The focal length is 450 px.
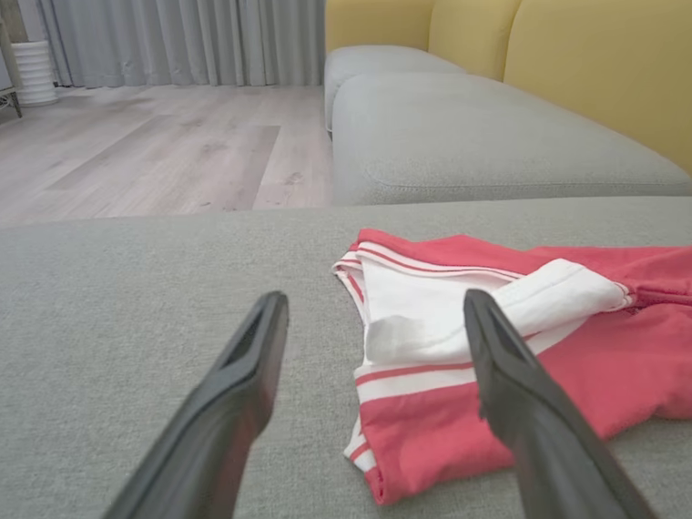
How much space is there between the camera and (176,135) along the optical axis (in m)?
2.148

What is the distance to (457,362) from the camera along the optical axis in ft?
0.753

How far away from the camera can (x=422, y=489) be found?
177 millimetres

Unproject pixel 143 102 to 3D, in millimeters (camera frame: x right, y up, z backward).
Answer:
(-1256, 979, -2846)

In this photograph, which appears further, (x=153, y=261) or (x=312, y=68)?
(x=312, y=68)

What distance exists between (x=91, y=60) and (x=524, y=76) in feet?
10.557

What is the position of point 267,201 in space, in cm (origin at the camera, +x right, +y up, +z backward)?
(-24.9, 18.5, -144.4)

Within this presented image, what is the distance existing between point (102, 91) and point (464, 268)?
3.622m

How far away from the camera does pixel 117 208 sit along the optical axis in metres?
1.412

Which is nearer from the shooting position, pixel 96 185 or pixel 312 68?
pixel 96 185

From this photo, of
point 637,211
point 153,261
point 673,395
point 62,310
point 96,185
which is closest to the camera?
point 673,395

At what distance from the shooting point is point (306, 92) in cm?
320.0

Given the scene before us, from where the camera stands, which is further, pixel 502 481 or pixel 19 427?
pixel 19 427

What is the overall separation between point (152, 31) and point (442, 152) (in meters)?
3.340

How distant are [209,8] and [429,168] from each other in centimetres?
323.3

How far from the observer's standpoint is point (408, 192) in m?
0.625

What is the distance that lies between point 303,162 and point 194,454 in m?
1.775

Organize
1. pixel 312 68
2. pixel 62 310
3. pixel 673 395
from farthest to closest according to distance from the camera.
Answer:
pixel 312 68
pixel 62 310
pixel 673 395

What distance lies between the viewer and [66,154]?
1907 mm

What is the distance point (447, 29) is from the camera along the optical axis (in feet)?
7.085

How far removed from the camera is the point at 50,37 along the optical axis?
3241 millimetres

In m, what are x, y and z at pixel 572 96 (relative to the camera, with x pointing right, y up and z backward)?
(0.574, 0.416, -1.095)

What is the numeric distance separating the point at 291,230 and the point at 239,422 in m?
0.322
